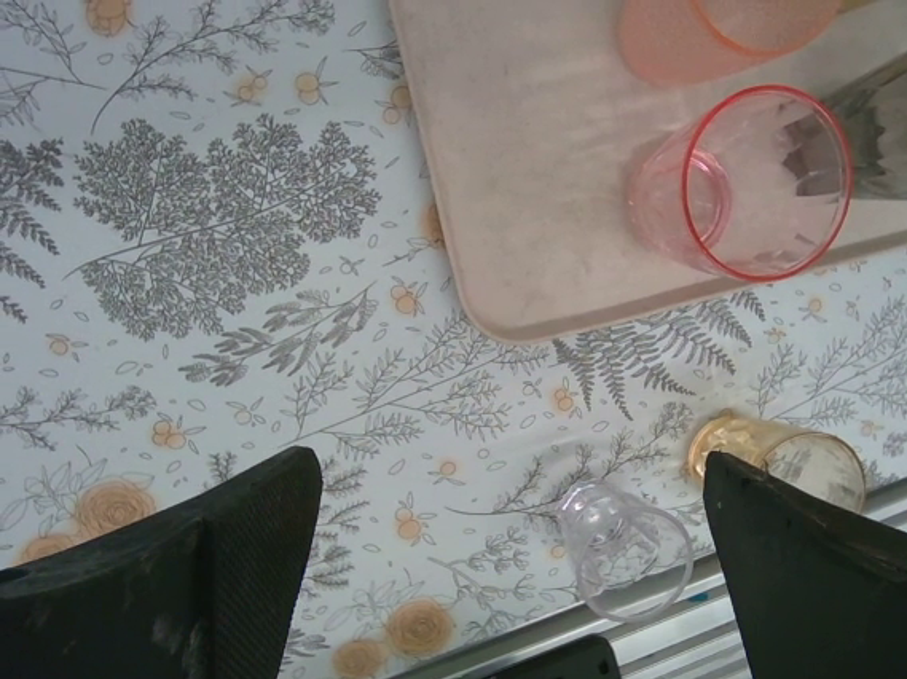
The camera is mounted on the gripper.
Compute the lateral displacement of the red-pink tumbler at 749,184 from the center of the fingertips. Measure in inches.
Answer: 5.5 in to the right
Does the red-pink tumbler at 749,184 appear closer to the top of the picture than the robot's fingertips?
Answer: yes
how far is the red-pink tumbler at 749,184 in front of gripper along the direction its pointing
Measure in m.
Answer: 0.241 m
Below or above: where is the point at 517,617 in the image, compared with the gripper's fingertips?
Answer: below
